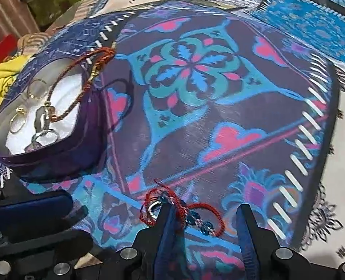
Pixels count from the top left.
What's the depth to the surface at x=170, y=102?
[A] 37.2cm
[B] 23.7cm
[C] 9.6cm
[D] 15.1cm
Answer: [D] 15.1cm
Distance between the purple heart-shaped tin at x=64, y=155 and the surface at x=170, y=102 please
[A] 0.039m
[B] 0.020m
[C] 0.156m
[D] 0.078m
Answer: [D] 0.078m
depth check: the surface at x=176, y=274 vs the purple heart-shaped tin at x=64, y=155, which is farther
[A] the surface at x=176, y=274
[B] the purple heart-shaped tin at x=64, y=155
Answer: [B] the purple heart-shaped tin at x=64, y=155
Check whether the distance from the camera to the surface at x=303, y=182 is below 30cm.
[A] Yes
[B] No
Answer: [A] Yes
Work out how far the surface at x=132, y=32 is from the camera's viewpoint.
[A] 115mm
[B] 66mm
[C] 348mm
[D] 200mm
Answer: [D] 200mm
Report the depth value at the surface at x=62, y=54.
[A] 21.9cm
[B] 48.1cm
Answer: [A] 21.9cm
